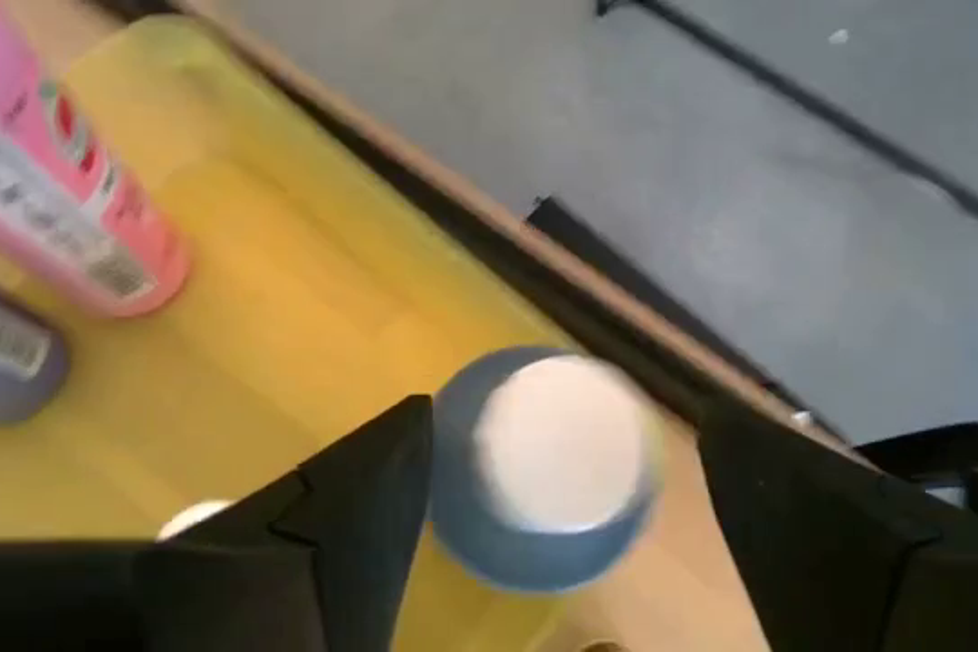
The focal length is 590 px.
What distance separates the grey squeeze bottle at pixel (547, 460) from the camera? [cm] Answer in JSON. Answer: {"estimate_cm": 10}
